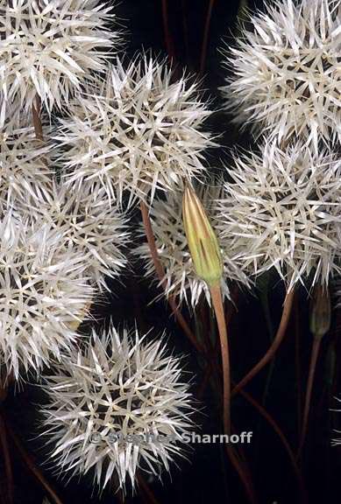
> Give me the range from the camera to the reddish stem at pixel (163, 280). [inches]
12.2 inches
> How far away does the unopened flower bud at pixel (201, 239) sit from the point where this was shot? [inches]
11.1 inches
> depth of the white spiky sphere at pixel (117, 408)
[inches]
11.6 inches
> How wide does the white spiky sphere at pixel (117, 408) measure? [inches]
1.6 inches
> Quick one: depth of the slender stem at pixel (223, 352)? [inches]
12.0 inches
